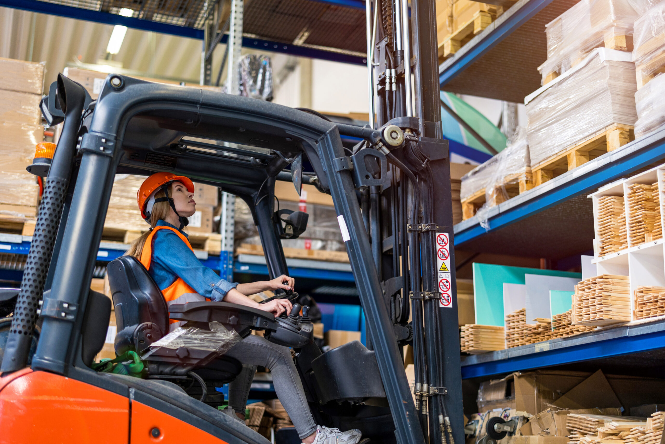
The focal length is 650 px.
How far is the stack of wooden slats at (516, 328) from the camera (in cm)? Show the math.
Opposite edges: (516, 310), (516, 346)
True span ≈ 26.9 cm
Span in the image = 346 − 310 = 36 px
Distance from the camera = focal length × true span ÷ span in the image = 650 × 26.9 ÷ 36 = 485.7 cm
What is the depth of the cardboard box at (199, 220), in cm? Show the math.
Opposite edges: (199, 204), (199, 232)
True span ≈ 27.8 cm
Span in the image = 232 − 204 = 28 px
Distance from the camera = focal length × true span ÷ span in the image = 650 × 27.8 ÷ 28 = 645.4 cm
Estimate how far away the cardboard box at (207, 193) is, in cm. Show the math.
Opposite edges: (194, 194), (218, 194)
True span ≈ 24.5 cm
Span in the image = 218 − 194 = 24 px
Distance from the camera = focal length × true span ÷ span in the image = 650 × 24.5 ÷ 24 = 663.5 cm
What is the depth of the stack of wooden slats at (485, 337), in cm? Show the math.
Opposite edges: (460, 338), (504, 338)
True span ≈ 34.1 cm
Span in the image = 504 − 460 = 44 px
Distance from the camera = focal length × true span ÷ span in the image = 650 × 34.1 ÷ 44 = 503.8 cm
